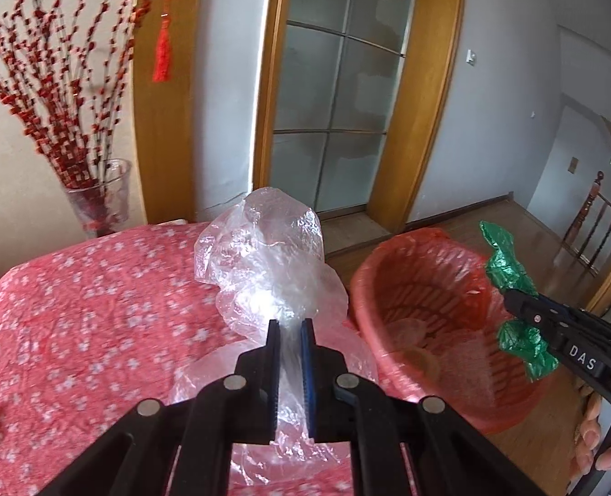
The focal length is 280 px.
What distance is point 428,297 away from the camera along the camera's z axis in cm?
42.5

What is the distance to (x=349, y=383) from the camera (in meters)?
0.074

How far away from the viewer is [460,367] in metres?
0.319

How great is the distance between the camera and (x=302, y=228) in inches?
6.55

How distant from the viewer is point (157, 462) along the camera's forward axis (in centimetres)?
4.7

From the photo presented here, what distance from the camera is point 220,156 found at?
791mm

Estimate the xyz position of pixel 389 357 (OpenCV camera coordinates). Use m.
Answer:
(0.072, 0.091, 0.215)

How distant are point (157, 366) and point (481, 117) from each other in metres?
2.138

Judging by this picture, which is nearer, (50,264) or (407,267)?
(50,264)

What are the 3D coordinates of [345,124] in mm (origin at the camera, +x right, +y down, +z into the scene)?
(213, -649, 1355)

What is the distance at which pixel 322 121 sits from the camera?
127.9 centimetres

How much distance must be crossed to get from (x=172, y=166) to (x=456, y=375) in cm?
80.4

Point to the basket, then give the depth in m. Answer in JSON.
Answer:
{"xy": [424, 290], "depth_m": 0.420}

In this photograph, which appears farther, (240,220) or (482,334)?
(482,334)

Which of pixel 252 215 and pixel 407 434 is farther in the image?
pixel 252 215

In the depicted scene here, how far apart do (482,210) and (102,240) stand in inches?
116.51

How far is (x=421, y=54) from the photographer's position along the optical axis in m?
1.127

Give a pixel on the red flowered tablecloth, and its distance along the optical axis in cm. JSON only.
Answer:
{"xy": [65, 327], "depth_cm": 18.1}

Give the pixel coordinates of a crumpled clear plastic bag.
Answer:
[265,259]

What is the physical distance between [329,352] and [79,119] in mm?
458
